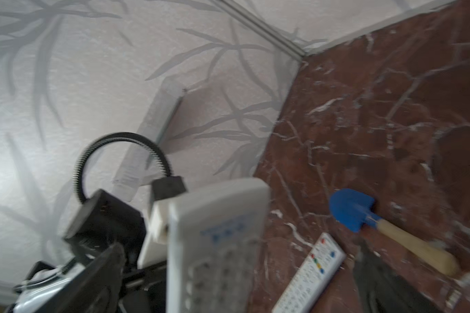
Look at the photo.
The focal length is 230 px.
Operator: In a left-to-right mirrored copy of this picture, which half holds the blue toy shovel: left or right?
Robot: left
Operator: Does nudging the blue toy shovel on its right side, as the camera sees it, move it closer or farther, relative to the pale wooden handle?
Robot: farther
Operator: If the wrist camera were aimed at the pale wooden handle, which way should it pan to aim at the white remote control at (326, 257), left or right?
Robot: left
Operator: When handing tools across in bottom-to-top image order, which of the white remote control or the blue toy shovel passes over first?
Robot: the white remote control
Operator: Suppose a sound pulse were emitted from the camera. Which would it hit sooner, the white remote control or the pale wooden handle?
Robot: the pale wooden handle
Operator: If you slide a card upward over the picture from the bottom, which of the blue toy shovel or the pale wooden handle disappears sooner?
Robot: the pale wooden handle
